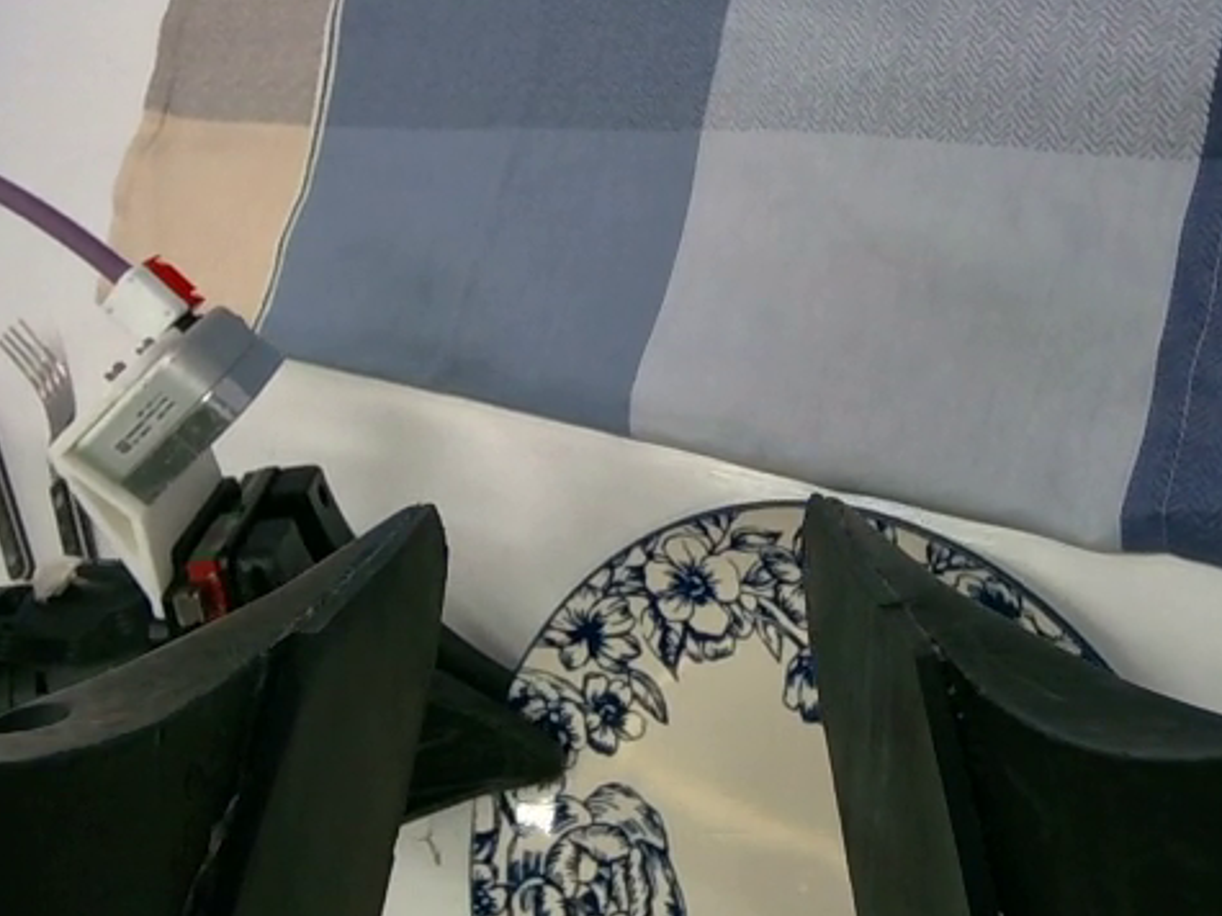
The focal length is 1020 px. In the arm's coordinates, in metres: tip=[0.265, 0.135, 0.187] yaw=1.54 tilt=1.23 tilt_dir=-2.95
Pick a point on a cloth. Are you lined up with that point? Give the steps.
Cloth: pixel (839, 124)
Where the gripper would land if it went straight down: (952, 594)
Gap right in the picture ≈ -0.018 m
Gap up in the picture ≈ 0.145 m
Picture right, in the arm's axes = (cos(yaw), sin(yaw)) = (cos(1.54), sin(1.54)) = (0.031, 1.000)
Picture up, in the arm's axes = (-sin(yaw), cos(yaw)) = (-1.000, 0.031)
Move = gap right × picture right + gap up × picture up = -0.018 × (0.031, 1.000) + 0.145 × (-1.000, 0.031) = (-0.146, -0.014) m
New position = tip + move = (0.265, 0.135) + (-0.146, -0.014) = (0.119, 0.121) m
Distance to move = √((-0.146)² + (-0.014)²) = 0.147 m
Lined up (within 0.02 m)? 0.147 ≥ 0.02, so no
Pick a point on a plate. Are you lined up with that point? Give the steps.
Plate: pixel (672, 870)
Where the gripper would land if it went straight down: (952, 594)
Gap right in the picture ≈ -0.092 m
Gap up in the picture ≈ -0.077 m
Picture right, in the arm's axes = (cos(yaw), sin(yaw)) = (cos(1.54), sin(1.54)) = (0.031, 1.000)
Picture up, in the arm's axes = (-sin(yaw), cos(yaw)) = (-1.000, 0.031)
Move = gap right × picture right + gap up × picture up = -0.092 × (0.031, 1.000) + (-0.077) × (-1.000, 0.031) = (0.074, -0.094) m
New position = tip + move = (0.265, 0.135) + (0.074, -0.094) = (0.339, 0.041) m
Distance to move = √(0.074² + (-0.094)²) = 0.120 m
Lined up (within 0.02 m)? 0.120 ≥ 0.02, so no
